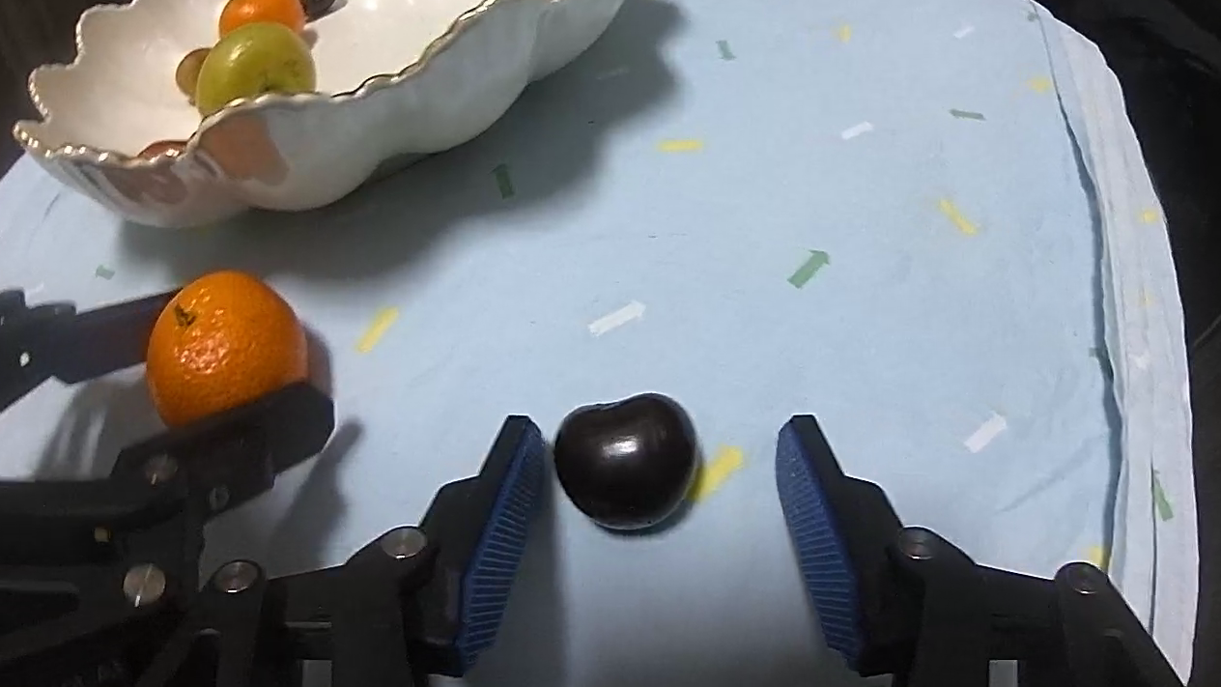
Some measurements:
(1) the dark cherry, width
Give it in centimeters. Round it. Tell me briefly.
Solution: Somewhere near 3 centimeters.
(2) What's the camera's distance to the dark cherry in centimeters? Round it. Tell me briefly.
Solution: Maybe 10 centimeters.
